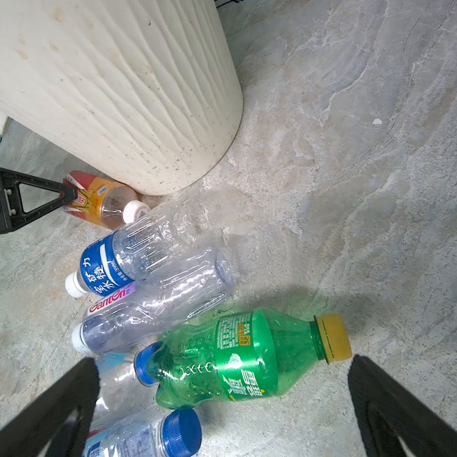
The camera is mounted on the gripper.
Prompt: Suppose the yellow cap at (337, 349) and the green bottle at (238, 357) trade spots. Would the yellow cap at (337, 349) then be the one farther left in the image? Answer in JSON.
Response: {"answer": "yes"}

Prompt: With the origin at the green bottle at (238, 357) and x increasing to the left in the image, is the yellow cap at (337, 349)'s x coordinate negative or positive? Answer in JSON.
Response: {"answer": "negative"}

